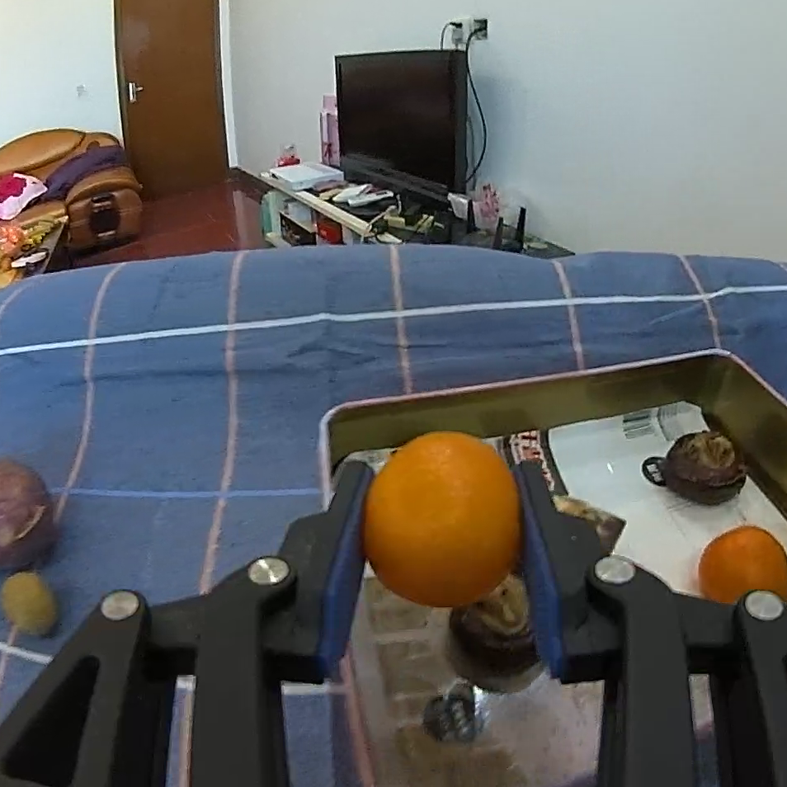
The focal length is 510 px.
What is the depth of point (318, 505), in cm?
20.7
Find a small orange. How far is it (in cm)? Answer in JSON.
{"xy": [445, 504], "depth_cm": 9.6}
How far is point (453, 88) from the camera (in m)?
1.346
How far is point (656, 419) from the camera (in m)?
0.245
